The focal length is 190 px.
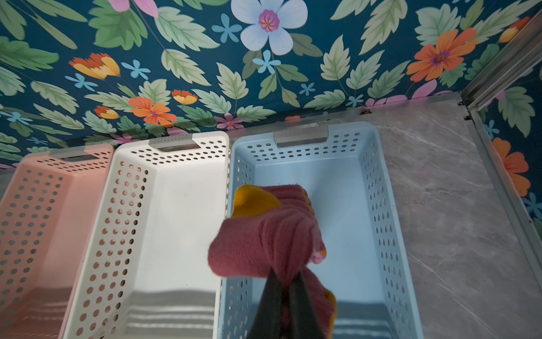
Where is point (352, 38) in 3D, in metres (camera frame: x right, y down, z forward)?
(0.095, -0.155, 0.249)

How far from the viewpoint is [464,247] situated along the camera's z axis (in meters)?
0.271

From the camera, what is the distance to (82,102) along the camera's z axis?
12.62 inches

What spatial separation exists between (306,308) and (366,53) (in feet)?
1.001

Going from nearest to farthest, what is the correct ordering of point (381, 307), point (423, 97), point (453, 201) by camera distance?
1. point (381, 307)
2. point (453, 201)
3. point (423, 97)

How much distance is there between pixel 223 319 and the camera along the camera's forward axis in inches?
8.71

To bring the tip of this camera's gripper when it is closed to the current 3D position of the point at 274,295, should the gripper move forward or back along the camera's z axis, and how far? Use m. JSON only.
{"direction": "back", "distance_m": 0.025}

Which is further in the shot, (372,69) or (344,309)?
(372,69)

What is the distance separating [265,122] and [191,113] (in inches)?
5.67

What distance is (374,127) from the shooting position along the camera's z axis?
0.264 m

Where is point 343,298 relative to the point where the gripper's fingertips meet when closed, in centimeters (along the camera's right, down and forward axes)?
(9.1, 12.9, 17.8)

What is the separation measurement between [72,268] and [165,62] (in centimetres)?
40.4

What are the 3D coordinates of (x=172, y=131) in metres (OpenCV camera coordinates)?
(-0.230, -0.068, 0.406)

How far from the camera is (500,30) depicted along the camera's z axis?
252 mm

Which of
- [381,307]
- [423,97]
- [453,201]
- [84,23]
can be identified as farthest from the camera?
[423,97]

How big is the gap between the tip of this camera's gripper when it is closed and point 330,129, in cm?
21.8

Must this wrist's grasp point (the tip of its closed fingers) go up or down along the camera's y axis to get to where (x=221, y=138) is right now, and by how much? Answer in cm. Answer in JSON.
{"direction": "up", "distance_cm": 8.9}

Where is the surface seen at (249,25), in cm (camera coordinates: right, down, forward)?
(-3.6, -15.6, 22.8)

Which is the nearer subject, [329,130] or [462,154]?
[329,130]

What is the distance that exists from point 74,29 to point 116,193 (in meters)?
0.215

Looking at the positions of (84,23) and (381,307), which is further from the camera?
(381,307)

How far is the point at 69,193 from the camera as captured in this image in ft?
1.343

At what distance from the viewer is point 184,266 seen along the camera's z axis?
324 millimetres

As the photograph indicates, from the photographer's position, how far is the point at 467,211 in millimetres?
285

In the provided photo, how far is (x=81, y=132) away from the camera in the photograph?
1.279 feet

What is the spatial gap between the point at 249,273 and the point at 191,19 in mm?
257

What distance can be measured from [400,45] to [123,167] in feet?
1.546
